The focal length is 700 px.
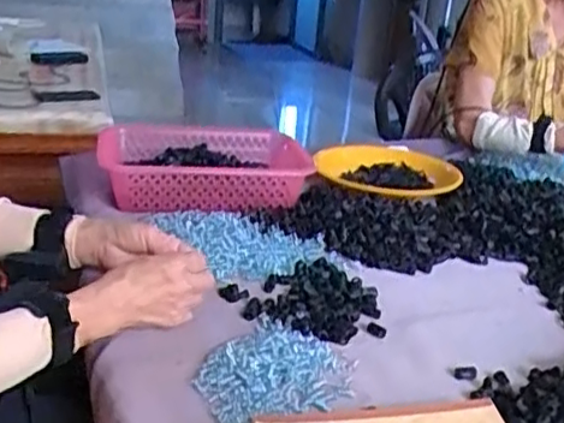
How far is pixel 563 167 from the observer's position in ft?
4.200

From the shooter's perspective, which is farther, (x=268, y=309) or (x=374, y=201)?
(x=374, y=201)

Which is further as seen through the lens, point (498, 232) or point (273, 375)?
point (498, 232)

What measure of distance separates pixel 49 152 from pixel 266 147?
70.0 cm

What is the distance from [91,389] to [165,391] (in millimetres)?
78

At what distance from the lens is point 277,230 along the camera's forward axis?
91.0 cm

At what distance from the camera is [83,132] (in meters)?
1.540

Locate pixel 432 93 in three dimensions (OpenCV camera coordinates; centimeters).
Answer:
(31.1, -24.6, 146.4)

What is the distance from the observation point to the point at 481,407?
1.983ft

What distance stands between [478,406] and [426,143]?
0.833 meters

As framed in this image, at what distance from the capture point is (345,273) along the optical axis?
830 mm

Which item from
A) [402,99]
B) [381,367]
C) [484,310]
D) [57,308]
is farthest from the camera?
[402,99]

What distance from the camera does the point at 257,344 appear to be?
26.58 inches

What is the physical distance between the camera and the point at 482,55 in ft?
4.211

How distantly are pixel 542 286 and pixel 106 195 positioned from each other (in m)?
0.587

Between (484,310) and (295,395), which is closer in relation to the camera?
(295,395)

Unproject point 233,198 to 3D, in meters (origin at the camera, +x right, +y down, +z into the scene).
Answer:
(-0.066, -0.017, 0.961)

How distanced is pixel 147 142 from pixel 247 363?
49.3 centimetres

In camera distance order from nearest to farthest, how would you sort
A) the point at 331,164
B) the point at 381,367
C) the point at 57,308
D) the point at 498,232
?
the point at 57,308 → the point at 381,367 → the point at 498,232 → the point at 331,164

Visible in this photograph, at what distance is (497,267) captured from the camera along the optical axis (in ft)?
2.994

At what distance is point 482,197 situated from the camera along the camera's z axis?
106.8 centimetres

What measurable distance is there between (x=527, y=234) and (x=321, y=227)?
28.4 cm

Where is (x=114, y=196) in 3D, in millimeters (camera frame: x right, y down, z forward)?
(-229, -21, 960)
